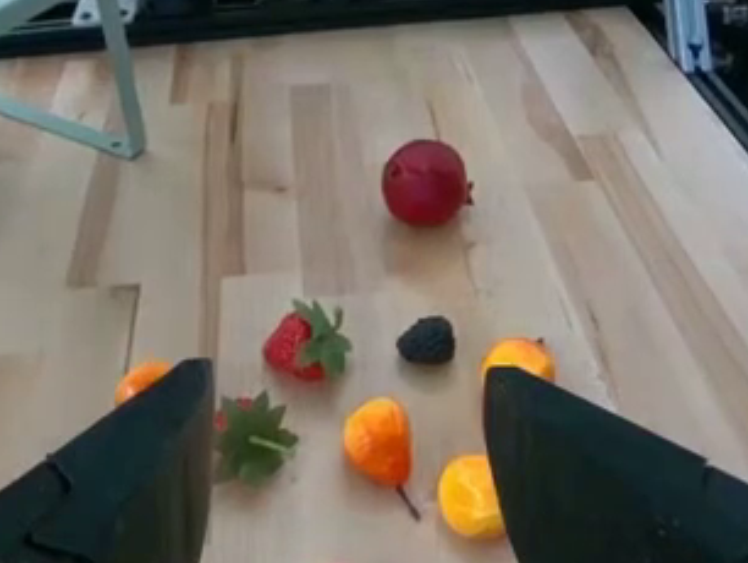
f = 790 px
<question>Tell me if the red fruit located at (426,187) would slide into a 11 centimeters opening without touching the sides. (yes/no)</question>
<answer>yes</answer>
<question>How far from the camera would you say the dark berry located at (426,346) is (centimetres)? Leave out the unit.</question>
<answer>36.4</answer>
